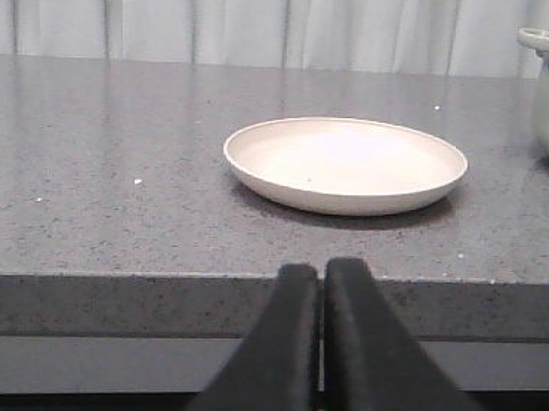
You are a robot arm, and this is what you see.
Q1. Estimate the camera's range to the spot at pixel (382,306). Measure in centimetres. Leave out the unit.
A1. 10.0

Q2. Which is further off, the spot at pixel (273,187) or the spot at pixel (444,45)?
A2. spot at pixel (444,45)

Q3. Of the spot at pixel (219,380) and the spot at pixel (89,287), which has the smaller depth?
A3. spot at pixel (219,380)

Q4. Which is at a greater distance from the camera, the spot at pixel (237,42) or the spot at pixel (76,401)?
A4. spot at pixel (237,42)

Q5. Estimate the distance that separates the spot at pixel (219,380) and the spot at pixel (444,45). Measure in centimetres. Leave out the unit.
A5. 101.7

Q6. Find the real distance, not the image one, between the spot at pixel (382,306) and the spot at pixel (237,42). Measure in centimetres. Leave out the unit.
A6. 95.8

